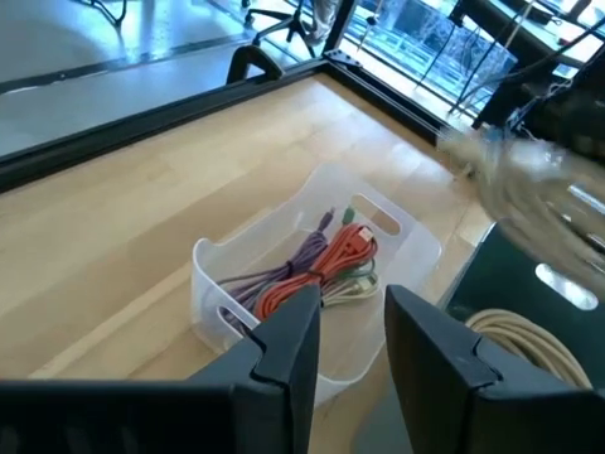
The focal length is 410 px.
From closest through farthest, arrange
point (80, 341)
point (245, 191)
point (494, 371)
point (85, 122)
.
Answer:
point (494, 371) < point (80, 341) < point (245, 191) < point (85, 122)

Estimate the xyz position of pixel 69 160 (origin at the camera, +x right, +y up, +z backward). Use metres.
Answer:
(-0.211, 0.060, -0.374)

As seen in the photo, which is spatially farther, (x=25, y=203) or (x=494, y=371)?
(x=25, y=203)

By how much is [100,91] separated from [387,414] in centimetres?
196.1

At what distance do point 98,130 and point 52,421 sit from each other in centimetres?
42.0

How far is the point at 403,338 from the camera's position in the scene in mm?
86

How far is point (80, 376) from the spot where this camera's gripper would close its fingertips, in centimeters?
23.1

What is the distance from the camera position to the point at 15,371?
252 mm

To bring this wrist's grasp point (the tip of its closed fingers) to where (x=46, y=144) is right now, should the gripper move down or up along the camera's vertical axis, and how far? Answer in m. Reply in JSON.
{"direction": "up", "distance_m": 0.093}

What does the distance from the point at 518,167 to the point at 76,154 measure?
0.37 m

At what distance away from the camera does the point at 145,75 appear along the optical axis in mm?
2069

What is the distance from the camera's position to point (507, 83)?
1.03 metres

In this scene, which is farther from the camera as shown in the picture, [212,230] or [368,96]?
[368,96]

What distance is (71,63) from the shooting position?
1.90m

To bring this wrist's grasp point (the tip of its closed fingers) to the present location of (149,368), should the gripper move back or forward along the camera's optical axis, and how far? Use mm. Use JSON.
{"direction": "forward", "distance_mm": 172}

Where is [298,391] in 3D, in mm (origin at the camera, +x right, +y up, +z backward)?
(-1, -27, -66)

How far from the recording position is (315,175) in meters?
0.39

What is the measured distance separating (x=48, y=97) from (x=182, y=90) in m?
0.61

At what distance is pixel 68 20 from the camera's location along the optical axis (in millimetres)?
2140

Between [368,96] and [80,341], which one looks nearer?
[80,341]

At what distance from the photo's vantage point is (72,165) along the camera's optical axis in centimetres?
37.5

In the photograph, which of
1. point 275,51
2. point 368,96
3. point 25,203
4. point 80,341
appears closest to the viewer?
point 80,341

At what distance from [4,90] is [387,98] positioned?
1.65 m

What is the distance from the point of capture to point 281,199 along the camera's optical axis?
1.492ft

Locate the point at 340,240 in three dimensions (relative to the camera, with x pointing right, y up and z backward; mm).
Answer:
(35, -12, -368)

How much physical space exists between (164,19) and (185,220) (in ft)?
8.61

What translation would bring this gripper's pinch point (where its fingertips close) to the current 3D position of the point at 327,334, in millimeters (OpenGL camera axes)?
(9, -73, -241)
